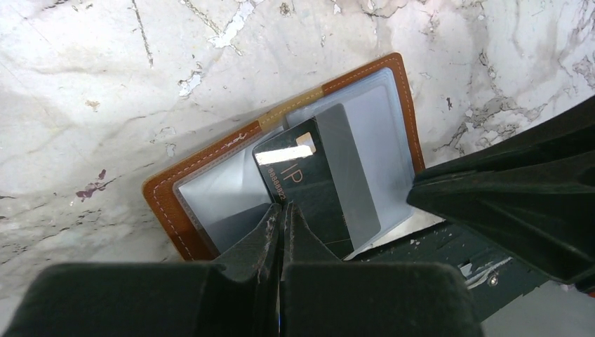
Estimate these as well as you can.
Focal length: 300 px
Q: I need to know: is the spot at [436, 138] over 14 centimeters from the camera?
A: yes
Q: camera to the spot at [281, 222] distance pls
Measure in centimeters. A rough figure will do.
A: Roughly 12 centimeters.
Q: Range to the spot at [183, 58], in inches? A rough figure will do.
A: About 5 inches from the camera.
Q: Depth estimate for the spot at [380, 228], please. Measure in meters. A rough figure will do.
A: About 0.19 meters.
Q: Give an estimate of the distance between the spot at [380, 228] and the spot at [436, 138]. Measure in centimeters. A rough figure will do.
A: 8 centimeters
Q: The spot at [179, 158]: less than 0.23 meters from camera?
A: yes
